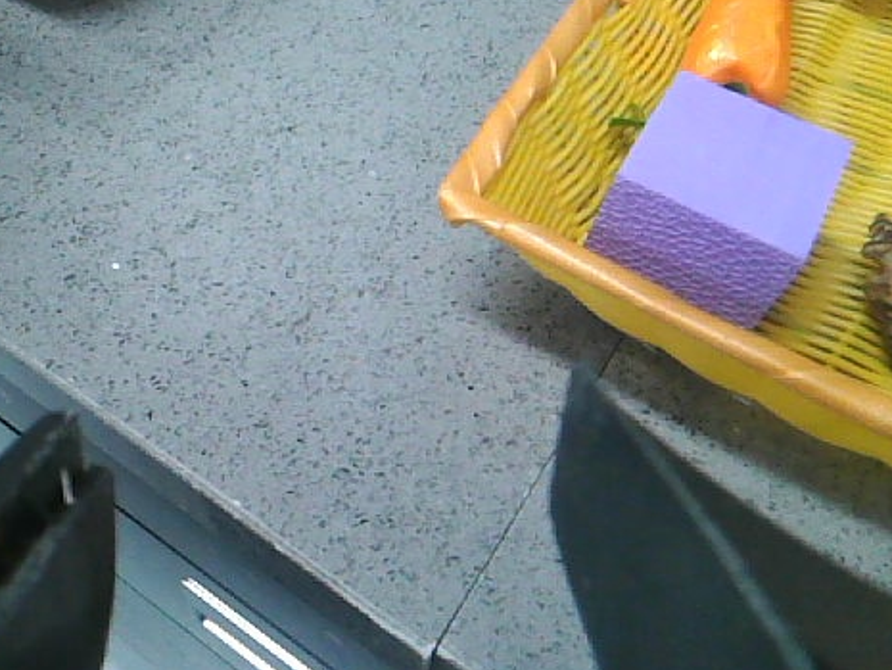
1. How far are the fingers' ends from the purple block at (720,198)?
22.0 cm
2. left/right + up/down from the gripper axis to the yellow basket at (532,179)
right: 7.5 cm; down: 3.4 cm
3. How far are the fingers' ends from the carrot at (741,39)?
32.9 cm
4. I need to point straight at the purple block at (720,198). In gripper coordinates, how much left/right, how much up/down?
right: 12.4 cm; down: 2.8 cm
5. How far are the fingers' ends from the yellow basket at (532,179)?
23.3 cm
